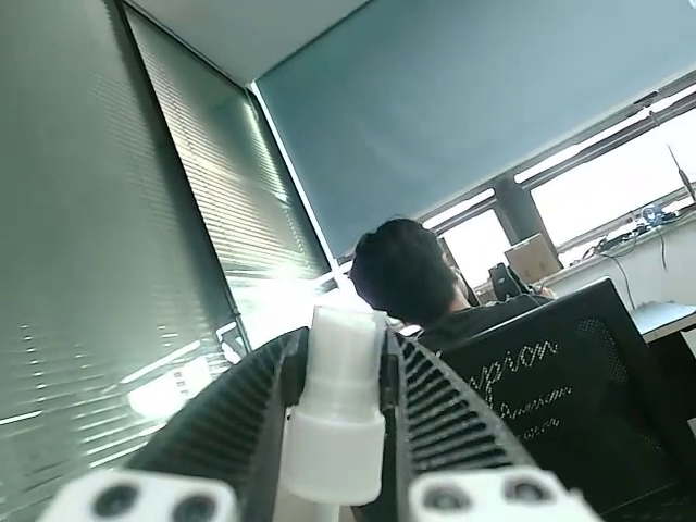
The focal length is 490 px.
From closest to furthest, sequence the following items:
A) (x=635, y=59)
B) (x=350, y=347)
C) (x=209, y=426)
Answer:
(x=209, y=426)
(x=350, y=347)
(x=635, y=59)

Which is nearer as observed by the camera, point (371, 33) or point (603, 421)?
point (603, 421)

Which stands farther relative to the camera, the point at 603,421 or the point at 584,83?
the point at 584,83

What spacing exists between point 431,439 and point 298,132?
7.541 feet

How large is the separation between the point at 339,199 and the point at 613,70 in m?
1.189

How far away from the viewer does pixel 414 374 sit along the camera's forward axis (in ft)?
0.365

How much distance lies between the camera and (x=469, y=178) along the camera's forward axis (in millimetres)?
2023

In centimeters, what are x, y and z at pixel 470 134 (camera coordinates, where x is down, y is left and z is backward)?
(-52.4, -46.3, -202.2)

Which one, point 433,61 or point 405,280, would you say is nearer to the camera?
point 405,280

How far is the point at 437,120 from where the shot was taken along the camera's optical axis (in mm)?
2063

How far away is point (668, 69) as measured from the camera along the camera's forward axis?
1770mm

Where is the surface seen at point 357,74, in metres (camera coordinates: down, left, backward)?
(-0.825, 0.003, -2.167)

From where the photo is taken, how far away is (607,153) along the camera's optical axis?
2076 millimetres

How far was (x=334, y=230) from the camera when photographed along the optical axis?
2234 mm

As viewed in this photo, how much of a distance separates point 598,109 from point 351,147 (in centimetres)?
99.7

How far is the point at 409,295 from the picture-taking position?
940 millimetres

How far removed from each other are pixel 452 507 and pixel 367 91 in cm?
222.6

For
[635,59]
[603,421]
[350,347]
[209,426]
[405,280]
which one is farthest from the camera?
[635,59]

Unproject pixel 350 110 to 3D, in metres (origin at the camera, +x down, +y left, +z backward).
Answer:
(-0.674, 0.032, -2.188)

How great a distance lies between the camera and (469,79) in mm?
2014

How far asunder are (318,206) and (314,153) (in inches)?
9.46

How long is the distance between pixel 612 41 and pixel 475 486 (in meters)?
2.158

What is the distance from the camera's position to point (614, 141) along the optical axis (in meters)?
2.056
